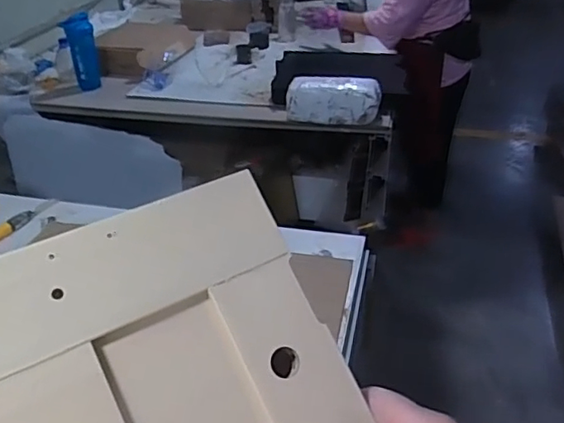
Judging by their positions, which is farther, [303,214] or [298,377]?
[303,214]

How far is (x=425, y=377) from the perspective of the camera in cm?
240.6

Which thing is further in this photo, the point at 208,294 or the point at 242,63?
the point at 242,63

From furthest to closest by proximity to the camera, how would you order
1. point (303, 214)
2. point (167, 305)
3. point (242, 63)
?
point (303, 214)
point (242, 63)
point (167, 305)

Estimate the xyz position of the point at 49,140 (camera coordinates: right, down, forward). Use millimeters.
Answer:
(-769, -236, 1813)

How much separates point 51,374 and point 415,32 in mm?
2100

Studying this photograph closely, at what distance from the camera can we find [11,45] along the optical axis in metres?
1.989

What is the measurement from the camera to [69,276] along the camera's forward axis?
246 mm

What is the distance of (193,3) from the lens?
248.0cm

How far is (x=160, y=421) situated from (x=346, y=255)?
844mm

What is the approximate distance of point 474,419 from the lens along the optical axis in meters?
1.973

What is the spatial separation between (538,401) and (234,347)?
1.961 metres

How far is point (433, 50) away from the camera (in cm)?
211.8

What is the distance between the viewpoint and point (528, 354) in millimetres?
1931

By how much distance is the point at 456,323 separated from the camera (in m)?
2.584

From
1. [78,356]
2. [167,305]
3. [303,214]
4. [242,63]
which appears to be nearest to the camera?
[78,356]

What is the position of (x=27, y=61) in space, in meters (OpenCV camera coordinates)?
(-0.897, -0.530, 1.938)

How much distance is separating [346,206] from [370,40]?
758mm

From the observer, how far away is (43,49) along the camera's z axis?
2053 millimetres

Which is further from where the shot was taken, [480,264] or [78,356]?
[480,264]

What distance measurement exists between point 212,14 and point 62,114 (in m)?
0.958

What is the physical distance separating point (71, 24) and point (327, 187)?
3.425 ft

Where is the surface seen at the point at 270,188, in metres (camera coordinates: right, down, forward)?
(-0.046, -0.093, 2.239)
